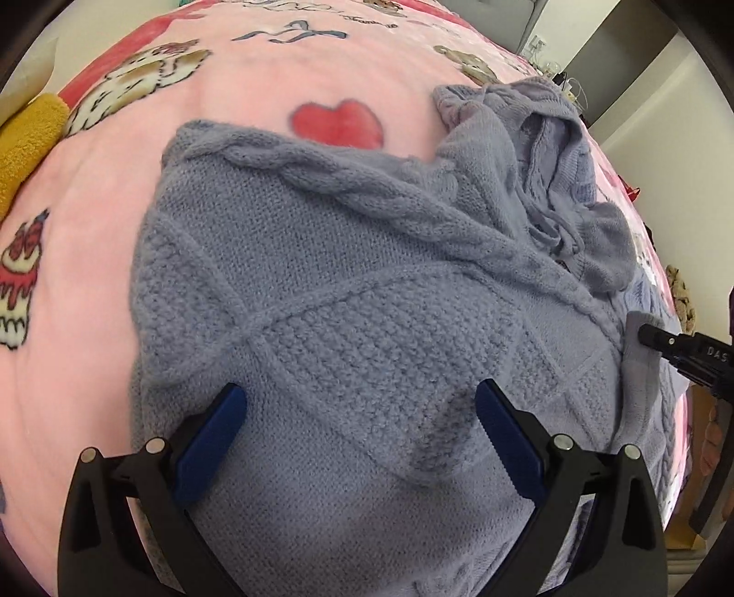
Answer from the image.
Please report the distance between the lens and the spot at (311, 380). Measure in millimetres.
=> Estimated at 100 millimetres.
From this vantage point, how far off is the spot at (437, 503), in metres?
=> Roughly 0.09 metres from the viewpoint.
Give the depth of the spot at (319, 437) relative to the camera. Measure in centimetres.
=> Its depth is about 9 centimetres.
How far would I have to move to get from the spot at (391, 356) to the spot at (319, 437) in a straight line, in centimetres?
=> Close to 4 centimetres.
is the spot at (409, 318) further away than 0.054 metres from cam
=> Yes
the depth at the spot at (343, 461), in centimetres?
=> Depth: 9 centimetres.
